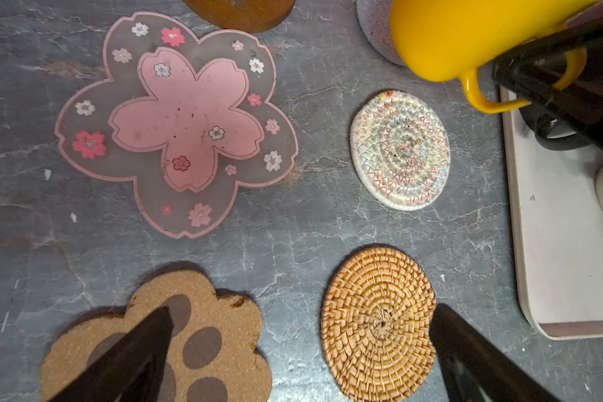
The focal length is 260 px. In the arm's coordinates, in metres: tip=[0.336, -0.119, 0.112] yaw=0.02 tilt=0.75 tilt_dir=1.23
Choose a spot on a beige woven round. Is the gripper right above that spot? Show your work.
Beige woven round: pixel (380, 301)
Where the gripper would land: (254, 279)
Offset right in the image ≈ 0.100 m
Offset up in the image ≈ -0.020 m
Image right, in the arm's axes = (cos(yaw), sin(yaw)) = (cos(0.02), sin(0.02)) = (1.000, 0.020)
Image up, in the arm's axes = (-sin(yaw), cos(yaw)) = (-0.020, 1.000)
Move = offset right × image right + offset up × image up = 0.100 × (1.000, 0.020) + (-0.020) × (-0.020, 1.000) = (0.100, -0.018) m
Goal = tip + move = (0.336, -0.119) + (0.100, -0.018) = (0.436, -0.137) m
Length of the move = √(0.100² + (-0.018)²) = 0.102 m
Lined up (within 0.02 m)? 0.102 ≥ 0.02, so no
